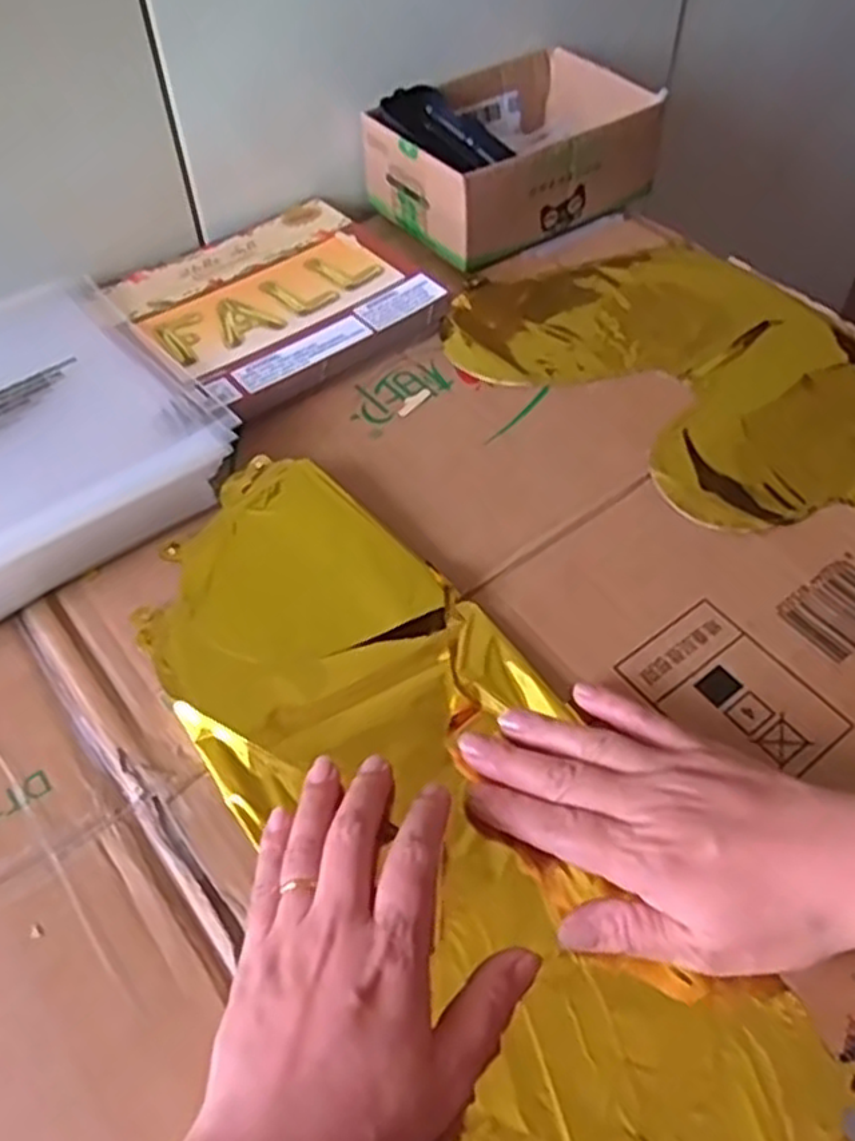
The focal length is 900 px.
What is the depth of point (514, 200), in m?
0.64
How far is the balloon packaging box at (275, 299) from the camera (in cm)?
60.3
